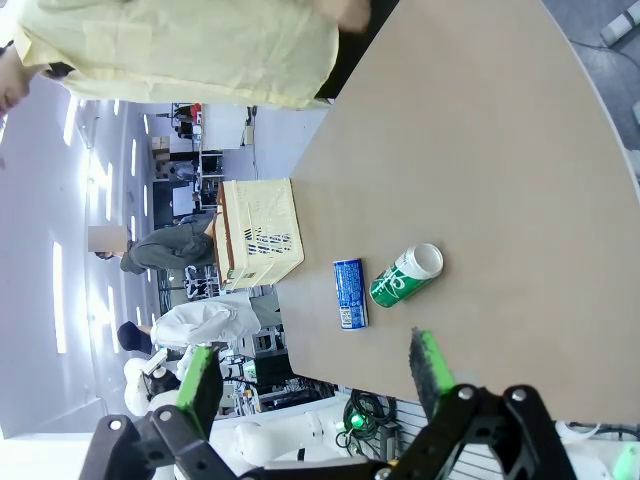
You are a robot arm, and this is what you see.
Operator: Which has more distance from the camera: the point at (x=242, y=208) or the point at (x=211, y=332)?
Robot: the point at (x=211, y=332)
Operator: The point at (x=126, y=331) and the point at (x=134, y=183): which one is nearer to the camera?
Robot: the point at (x=126, y=331)
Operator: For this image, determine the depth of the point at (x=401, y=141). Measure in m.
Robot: 0.52 m
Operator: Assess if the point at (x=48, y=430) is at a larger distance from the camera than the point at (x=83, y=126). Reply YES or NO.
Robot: NO
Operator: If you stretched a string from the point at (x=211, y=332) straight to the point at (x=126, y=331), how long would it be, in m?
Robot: 0.58 m
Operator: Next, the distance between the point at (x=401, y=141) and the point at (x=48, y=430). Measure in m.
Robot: 3.24 m
